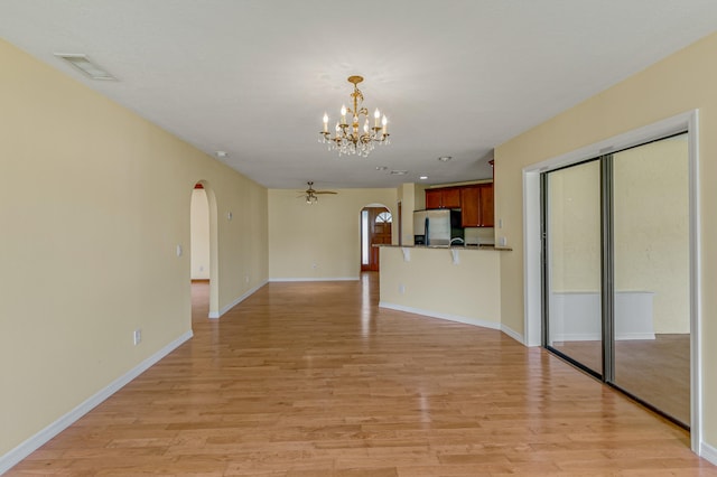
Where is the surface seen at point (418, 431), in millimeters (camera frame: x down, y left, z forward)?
(1249, -387, 2330)

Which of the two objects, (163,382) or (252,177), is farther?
(252,177)

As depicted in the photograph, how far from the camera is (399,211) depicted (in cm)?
894

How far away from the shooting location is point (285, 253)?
365 inches

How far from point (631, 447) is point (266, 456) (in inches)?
85.6

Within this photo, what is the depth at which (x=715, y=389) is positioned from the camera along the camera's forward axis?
6.56 feet

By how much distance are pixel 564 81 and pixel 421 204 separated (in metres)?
5.45

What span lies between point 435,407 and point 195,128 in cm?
341

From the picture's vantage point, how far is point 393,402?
2.71 meters

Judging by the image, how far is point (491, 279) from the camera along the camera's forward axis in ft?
15.6

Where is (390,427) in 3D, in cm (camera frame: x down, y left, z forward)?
(125, -21, 238)

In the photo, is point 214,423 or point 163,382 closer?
point 214,423

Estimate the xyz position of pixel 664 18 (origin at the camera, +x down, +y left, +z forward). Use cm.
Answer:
(-112, -157, 184)

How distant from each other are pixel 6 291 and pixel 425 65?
2.82 meters

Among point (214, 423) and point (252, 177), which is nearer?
point (214, 423)

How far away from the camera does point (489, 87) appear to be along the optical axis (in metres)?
2.71

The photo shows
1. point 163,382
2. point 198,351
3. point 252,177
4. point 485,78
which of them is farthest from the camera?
point 252,177

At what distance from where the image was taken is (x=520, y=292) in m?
4.14

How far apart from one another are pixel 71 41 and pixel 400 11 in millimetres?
1838

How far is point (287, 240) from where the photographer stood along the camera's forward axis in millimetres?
9281

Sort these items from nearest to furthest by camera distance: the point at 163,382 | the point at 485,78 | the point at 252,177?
the point at 485,78 → the point at 163,382 → the point at 252,177

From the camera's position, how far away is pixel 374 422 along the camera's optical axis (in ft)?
8.00

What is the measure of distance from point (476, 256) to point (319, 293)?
12.0ft
